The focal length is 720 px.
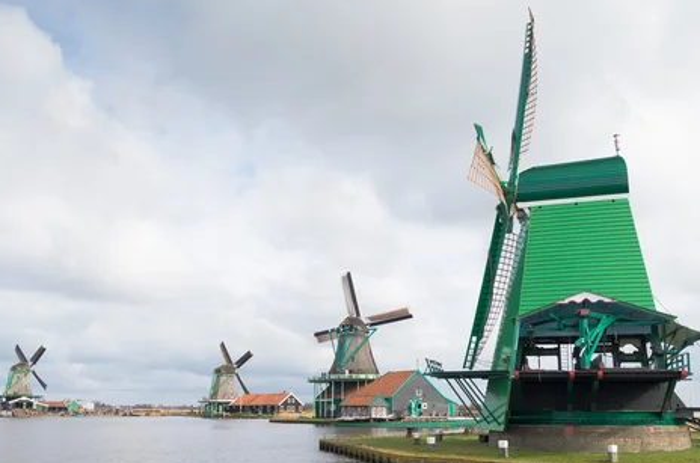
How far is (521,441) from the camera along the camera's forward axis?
32.5 meters

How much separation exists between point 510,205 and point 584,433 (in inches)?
446

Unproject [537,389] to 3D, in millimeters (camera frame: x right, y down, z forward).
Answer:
(8379, 7082, 32371)

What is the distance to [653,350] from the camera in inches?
1258

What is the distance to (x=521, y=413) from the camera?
3261 cm

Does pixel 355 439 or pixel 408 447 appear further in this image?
pixel 355 439

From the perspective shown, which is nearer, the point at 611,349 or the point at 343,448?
the point at 611,349

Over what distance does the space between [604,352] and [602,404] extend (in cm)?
343

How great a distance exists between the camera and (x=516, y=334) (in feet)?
104

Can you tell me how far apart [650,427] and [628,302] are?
5.29 meters

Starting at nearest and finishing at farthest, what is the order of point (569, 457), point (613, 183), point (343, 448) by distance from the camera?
point (569, 457) < point (613, 183) < point (343, 448)

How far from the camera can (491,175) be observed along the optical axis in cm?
3671

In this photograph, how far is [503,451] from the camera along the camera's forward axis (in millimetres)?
29964

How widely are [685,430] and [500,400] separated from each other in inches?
308

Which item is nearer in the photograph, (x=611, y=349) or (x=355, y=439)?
(x=611, y=349)

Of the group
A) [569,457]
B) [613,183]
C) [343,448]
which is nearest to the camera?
[569,457]

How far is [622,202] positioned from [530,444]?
11.7 metres

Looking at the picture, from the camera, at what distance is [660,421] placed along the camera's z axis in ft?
101

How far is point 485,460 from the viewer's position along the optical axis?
93.7 feet

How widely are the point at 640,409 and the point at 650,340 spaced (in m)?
3.27

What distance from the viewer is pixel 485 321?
117 feet

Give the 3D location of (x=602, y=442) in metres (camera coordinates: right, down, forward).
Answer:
(10.59, 8.87, 30.51)

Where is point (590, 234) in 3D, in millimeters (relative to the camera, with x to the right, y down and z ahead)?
(10901, 143, 33052)
